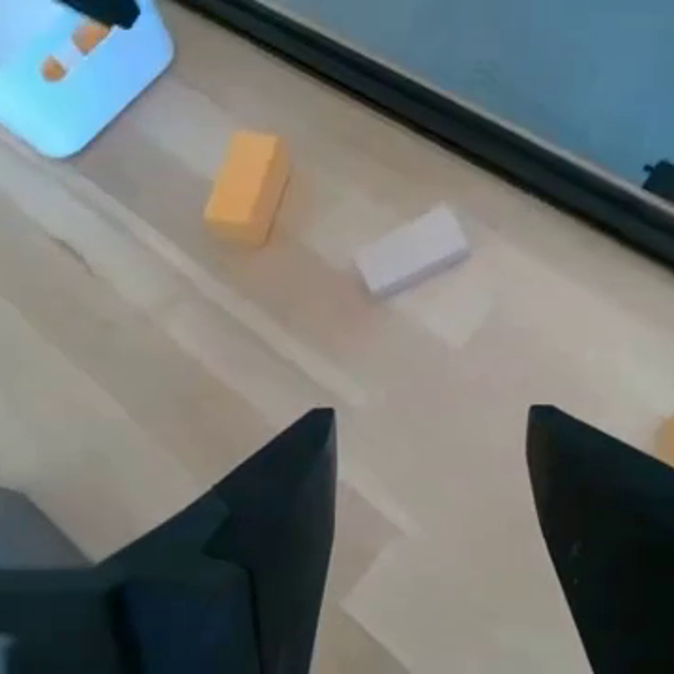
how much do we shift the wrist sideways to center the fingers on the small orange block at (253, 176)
left by 8.5 cm
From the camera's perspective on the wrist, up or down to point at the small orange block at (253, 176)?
up
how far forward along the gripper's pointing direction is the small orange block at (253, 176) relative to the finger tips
27.2 cm
